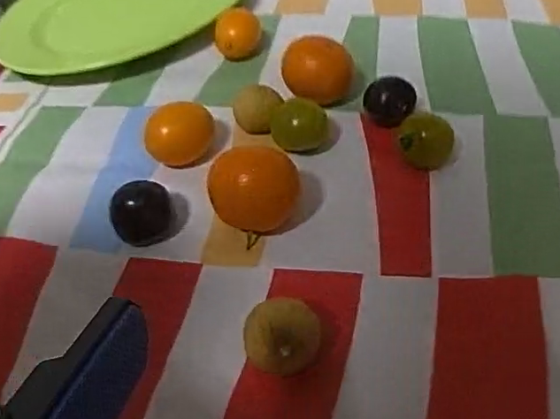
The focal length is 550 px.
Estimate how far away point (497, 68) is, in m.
0.334
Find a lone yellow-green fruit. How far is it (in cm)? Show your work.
Position in the image: (281, 336)
Edge pixels: (242, 337), (324, 337)
Apparent size = 324 - 242 = 82 px
Real size ~ 2.8 cm
Depth = focal length * real size / apparent size = 550 * 2.8 / 82 = 18.8 cm
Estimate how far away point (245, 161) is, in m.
0.222
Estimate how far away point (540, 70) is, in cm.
33.3
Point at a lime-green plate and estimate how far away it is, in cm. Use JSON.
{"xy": [122, 9], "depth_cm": 40.5}
